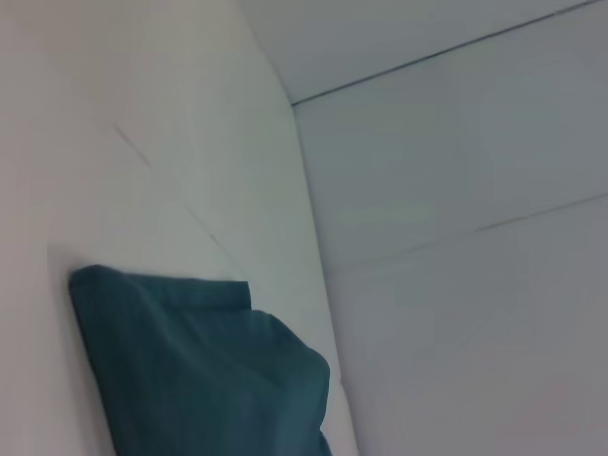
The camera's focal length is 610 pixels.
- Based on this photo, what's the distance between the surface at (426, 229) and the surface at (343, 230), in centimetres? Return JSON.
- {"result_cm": 14}
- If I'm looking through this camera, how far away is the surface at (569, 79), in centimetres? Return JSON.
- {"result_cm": 107}
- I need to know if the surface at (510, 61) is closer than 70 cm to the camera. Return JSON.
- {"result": false}
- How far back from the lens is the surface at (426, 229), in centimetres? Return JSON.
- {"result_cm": 100}
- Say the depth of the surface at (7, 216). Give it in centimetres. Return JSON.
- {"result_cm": 26}
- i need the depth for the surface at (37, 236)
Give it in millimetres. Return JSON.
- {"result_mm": 281}
